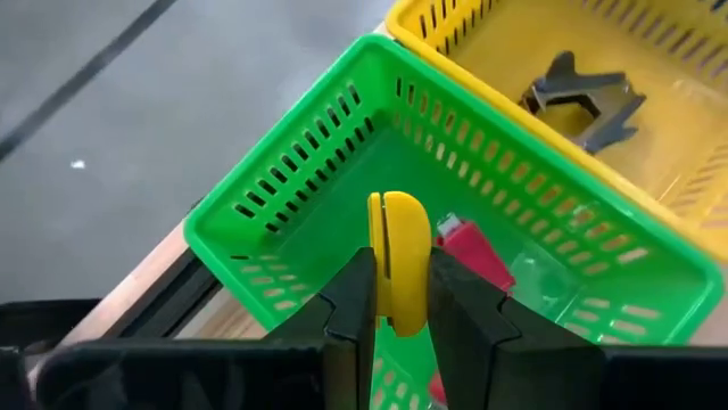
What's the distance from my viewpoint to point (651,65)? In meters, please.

It's about 0.188m away.

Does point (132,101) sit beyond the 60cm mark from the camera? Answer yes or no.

Yes

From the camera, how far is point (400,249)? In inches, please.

3.8in or so.

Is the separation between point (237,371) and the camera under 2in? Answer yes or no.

Yes

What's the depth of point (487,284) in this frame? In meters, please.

Depth: 0.080m.

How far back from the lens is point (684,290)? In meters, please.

I'd estimate 0.118m.

